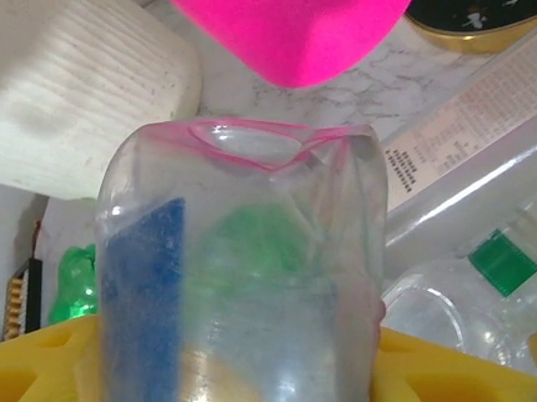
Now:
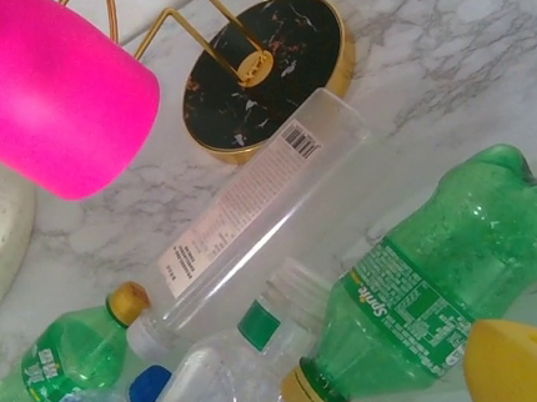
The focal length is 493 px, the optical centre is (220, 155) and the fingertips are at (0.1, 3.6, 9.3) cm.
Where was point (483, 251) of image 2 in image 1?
out of view
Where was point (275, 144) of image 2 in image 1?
out of view
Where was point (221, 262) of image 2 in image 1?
[455, 178]
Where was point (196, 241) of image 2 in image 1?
[420, 147]
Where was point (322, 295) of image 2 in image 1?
out of view
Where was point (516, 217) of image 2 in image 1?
out of view
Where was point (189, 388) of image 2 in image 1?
[403, 315]
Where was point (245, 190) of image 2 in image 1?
[499, 89]
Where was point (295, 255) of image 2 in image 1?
out of view
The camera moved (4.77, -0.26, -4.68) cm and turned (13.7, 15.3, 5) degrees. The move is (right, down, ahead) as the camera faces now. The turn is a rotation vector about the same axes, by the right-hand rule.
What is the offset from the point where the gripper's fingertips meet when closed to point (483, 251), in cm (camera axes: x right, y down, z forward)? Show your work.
In image 1: out of view, so can't triangulate
Depth by eye ~ 20.6 cm
Right of the camera = (x - centre x) * depth / focal length = (483 - 220) * 20.6 / 493 = 11.0 cm
Down from the camera = (y - centre y) * depth / focal length = (251 - 155) * 20.6 / 493 = 4.0 cm
From the fingertips = (right, down, depth) - fingertips = (11.0, 4.0, 20.6) - (0.1, 3.6, 9.3) = (10.9, 0.4, 11.3) cm
Would closing now pinch that exact spot? no
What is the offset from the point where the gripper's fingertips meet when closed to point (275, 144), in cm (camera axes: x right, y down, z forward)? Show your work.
In image 1: out of view, so can't triangulate
Depth by eye ~ 29.7 cm
Right of the camera = (x - centre x) * depth / focal length = (275 - 220) * 29.7 / 493 = 3.3 cm
Down from the camera = (y - centre y) * depth / focal length = (144 - 155) * 29.7 / 493 = -0.7 cm
From the fingertips = (right, down, depth) - fingertips = (3.3, -0.7, 29.7) - (0.1, 3.6, 9.3) = (3.2, -4.3, 20.4) cm
Would closing now pinch that exact spot? no
